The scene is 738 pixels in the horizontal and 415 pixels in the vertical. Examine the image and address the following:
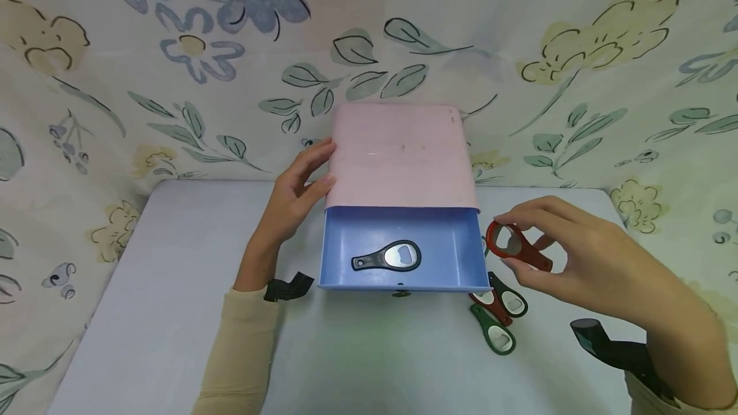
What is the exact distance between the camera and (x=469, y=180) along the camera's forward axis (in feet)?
1.167

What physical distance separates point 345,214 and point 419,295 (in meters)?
0.234

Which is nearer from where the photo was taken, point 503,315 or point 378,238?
point 378,238

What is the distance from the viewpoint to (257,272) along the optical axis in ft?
1.147

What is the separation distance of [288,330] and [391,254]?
24.3cm

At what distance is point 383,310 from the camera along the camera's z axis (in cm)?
47.1

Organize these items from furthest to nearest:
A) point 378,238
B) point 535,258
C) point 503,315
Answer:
point 503,315 > point 378,238 > point 535,258

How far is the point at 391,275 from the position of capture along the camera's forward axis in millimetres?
347

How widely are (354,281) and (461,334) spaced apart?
251mm

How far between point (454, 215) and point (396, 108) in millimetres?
196

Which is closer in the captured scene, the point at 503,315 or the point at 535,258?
the point at 535,258

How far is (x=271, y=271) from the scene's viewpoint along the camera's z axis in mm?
375

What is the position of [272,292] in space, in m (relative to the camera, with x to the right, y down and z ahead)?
(-0.132, 0.128, 0.366)

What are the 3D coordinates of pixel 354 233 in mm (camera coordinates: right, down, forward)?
(-21, 39, 365)

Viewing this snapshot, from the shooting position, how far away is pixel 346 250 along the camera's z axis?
358 millimetres

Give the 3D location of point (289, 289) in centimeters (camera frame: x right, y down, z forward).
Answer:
(-11.0, 12.4, 36.9)

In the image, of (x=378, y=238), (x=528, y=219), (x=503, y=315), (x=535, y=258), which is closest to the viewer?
(x=528, y=219)

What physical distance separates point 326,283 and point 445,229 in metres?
0.179

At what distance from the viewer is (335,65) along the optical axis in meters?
0.342

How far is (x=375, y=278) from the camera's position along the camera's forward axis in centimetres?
34.1

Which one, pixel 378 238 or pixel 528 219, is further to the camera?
pixel 378 238

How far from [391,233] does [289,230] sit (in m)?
0.135

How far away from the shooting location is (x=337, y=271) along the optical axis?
1.124ft
